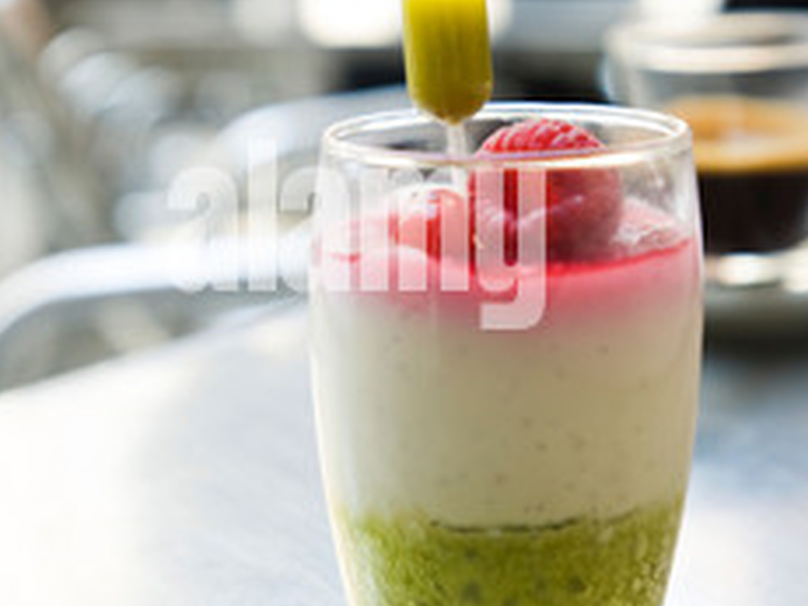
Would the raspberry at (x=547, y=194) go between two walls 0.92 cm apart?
No.
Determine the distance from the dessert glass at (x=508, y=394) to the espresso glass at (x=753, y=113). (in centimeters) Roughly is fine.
20
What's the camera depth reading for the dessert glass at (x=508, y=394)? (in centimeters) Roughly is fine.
34
